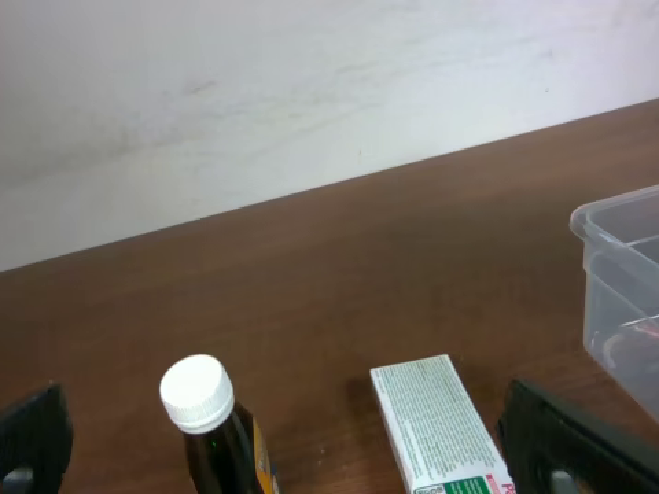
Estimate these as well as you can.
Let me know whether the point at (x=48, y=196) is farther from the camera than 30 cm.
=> Yes.
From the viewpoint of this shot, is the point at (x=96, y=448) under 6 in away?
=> No.
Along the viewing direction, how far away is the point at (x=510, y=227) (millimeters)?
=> I'd estimate 463 mm.
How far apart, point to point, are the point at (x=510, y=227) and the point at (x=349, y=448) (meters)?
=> That's roughly 0.29 m.
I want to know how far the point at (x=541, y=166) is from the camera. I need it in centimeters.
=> Close to 56 cm.
